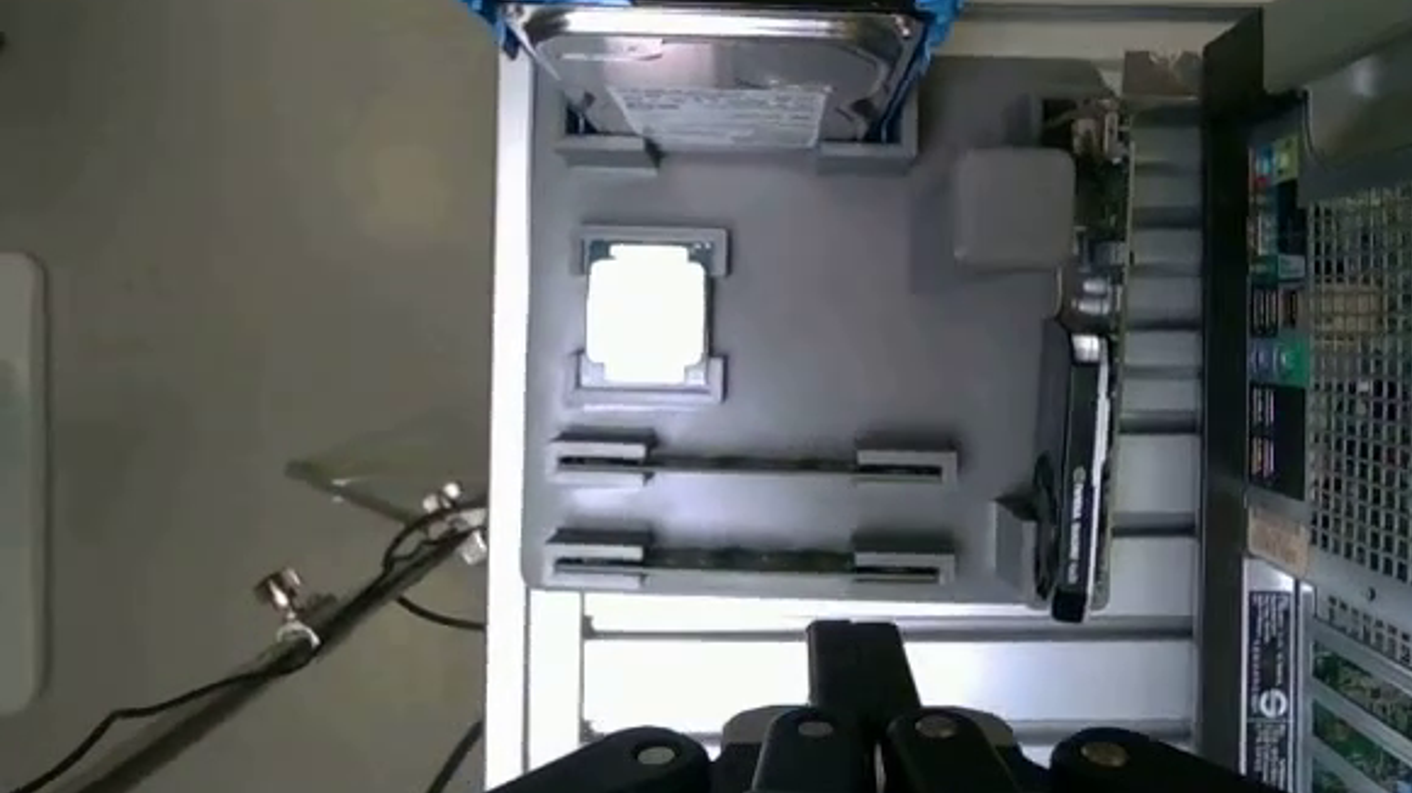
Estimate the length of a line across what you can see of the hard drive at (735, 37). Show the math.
Actual size ≈ 10.8 cm
Edge pixels: (493, 24), (931, 48)
Size in pixels = sqrt((931 - 493)^2 + (48 - 24)^2) = 439 px
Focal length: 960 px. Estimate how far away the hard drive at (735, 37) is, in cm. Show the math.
Depth = focal length * actual size / size in pixels = 960 * 10.8 / 439 = 23.6 cm
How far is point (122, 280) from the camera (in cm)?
122.9
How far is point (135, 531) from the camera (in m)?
1.211
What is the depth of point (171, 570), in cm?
120.8
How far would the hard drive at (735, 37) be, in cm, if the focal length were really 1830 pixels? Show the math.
Depth = focal length * actual size / size in pixels = 1830 * 10.8 / 439 = 45.0 cm
